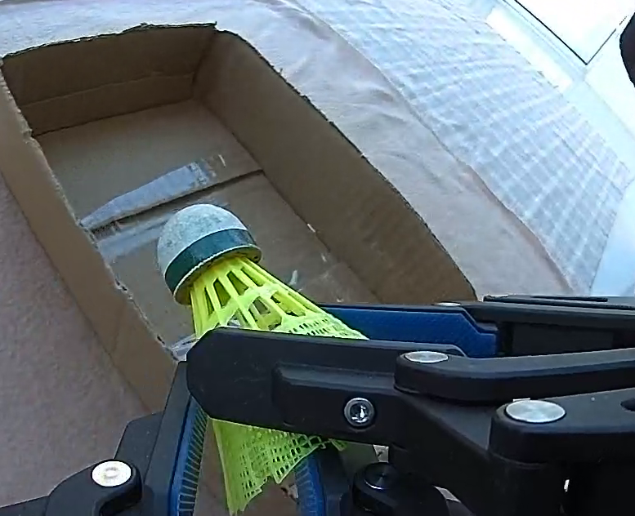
Operator: How far into the scene is the point at column 310, row 119, counting from the camera (cm)? Tell me briefly.
Robot: About 30.4 centimetres from the camera.
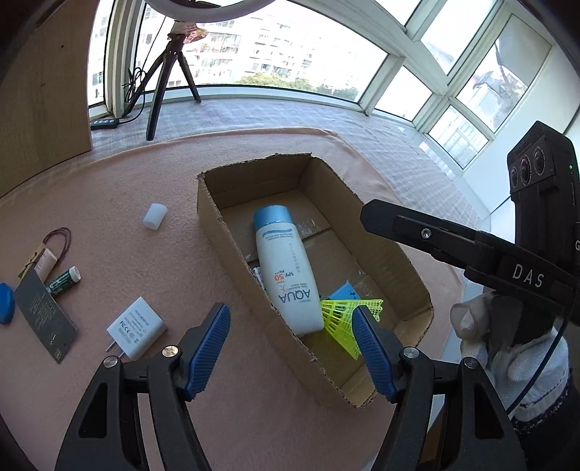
Operator: How far into the scene is the open cardboard box seen at column 395, row 250, counting from the camera (cm)? Tell me briefly.
Robot: About 24.9 centimetres from the camera.
